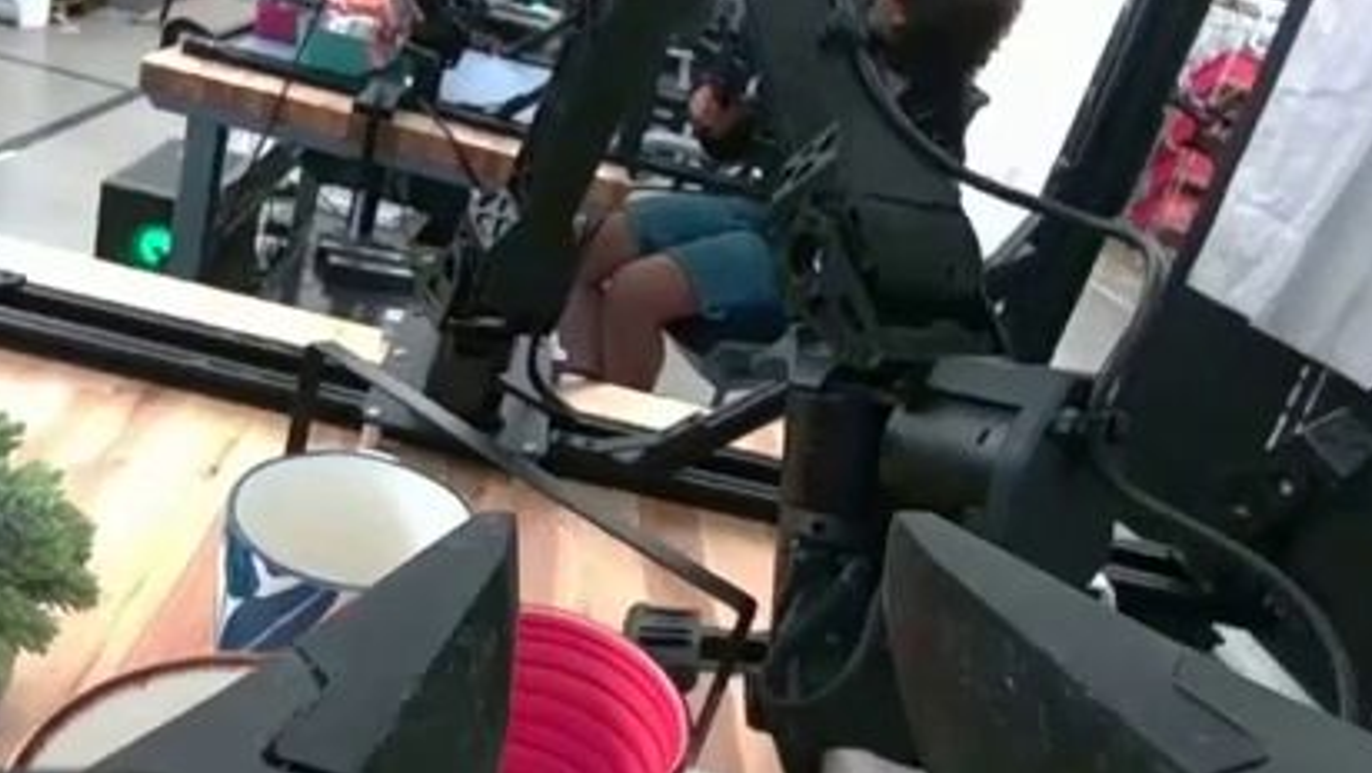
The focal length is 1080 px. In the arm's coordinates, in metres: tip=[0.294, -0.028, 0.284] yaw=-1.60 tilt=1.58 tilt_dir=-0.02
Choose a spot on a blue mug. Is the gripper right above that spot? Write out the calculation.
Blue mug: at (334, 511)
Going straight down, the gripper lands: below the image
Gap right in the image: about -0.078 m
Gap up in the image: about 0.240 m
Image right, in the arm's axes = (cos(yaw), sin(yaw)) = (cos(-1.60), sin(-1.60)) = (-0.029, -1.000)
Image up, in the arm's axes = (-sin(yaw), cos(yaw)) = (1.000, -0.029)
Move = gap right * image right + gap up * image up = -0.078 * (-0.029, -1.000) + 0.240 * (1.000, -0.029) = (0.242, 0.071) m
New position = tip + move = (0.294, -0.028) + (0.242, 0.071) = (0.536, 0.043) m
Distance to move = sqrt(0.242^2 + 0.071^2) = 0.252 m
Lined up (within 0.02 m)? 0.252 >= 0.02, so no
